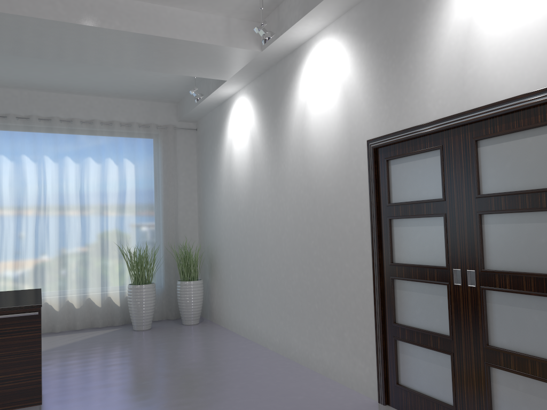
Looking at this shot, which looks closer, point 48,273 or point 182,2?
point 182,2

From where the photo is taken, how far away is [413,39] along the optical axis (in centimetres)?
332

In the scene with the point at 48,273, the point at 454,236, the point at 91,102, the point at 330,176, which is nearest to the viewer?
the point at 454,236

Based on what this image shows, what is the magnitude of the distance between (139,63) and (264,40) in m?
1.68

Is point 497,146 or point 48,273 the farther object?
point 48,273

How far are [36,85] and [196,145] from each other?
2.49 m

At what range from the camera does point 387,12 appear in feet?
11.7

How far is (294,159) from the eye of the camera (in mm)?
4887

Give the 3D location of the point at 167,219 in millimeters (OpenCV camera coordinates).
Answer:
(-1693, 226, 7564)

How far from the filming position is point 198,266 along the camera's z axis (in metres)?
7.83

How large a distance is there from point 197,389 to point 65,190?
162 inches

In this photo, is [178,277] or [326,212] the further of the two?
[178,277]

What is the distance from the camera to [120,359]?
5.23m

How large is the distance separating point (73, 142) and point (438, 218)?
223 inches

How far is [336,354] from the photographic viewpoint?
13.8 feet

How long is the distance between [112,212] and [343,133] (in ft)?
14.5

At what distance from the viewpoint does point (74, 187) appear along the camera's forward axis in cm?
696

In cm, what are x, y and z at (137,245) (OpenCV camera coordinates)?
(-210, 63, 730)

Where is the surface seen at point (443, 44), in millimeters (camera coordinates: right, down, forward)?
(1105, -1043, 3077)

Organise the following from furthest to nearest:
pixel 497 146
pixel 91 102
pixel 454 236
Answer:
pixel 91 102
pixel 454 236
pixel 497 146

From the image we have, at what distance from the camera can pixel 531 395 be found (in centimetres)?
258

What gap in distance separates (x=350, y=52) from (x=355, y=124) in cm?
62

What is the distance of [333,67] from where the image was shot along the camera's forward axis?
422cm
